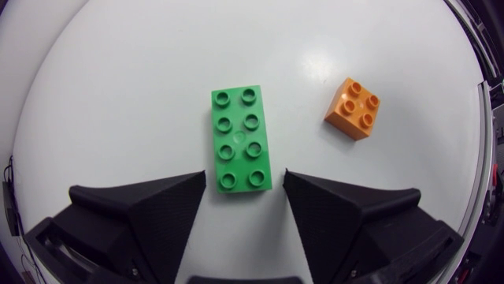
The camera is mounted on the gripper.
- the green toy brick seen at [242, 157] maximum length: 62 millimeters
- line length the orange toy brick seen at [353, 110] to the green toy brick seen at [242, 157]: 76 millimeters
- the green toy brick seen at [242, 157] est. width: 31 millimeters
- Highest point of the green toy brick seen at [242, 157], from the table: 24 millimeters
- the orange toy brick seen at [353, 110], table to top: 23 millimeters
